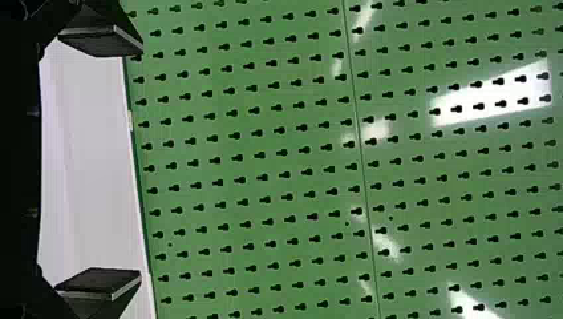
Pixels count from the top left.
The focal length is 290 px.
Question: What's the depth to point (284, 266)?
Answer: Roughly 56.8 cm.

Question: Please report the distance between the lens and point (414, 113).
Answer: Close to 57.1 cm.

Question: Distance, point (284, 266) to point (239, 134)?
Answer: Just about 27.6 cm.

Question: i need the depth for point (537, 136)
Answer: It's about 56.1 cm away.

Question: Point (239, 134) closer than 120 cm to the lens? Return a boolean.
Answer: true

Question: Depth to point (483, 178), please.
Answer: It's 56.2 cm away.

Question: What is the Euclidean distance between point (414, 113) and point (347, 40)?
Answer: Around 19.9 cm, point to point.

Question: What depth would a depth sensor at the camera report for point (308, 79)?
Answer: It's 56.8 cm away.

